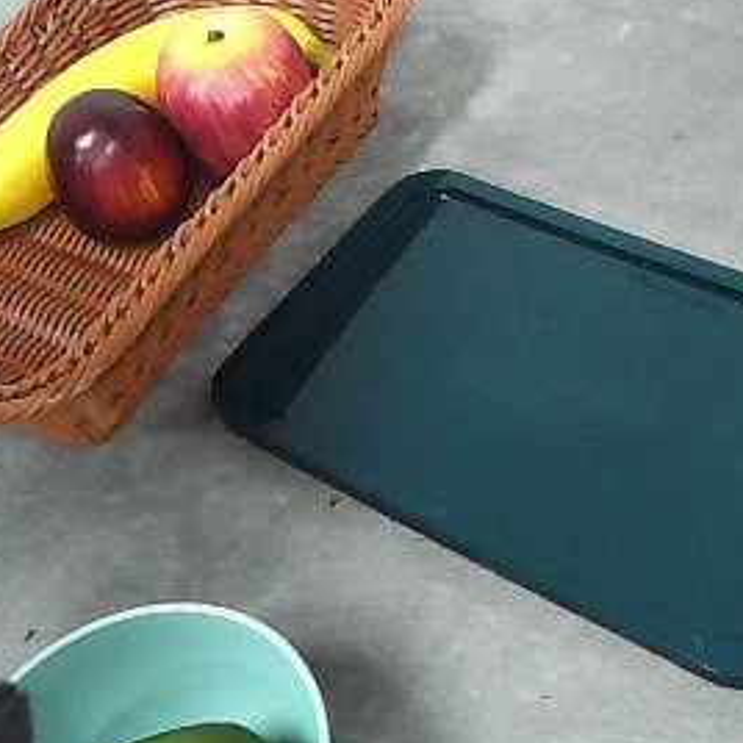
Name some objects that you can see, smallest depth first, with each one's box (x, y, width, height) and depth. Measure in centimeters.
1. red apple: [47, 89, 144, 152], 53.9 cm
2. red apple: [158, 6, 155, 171], 54.4 cm

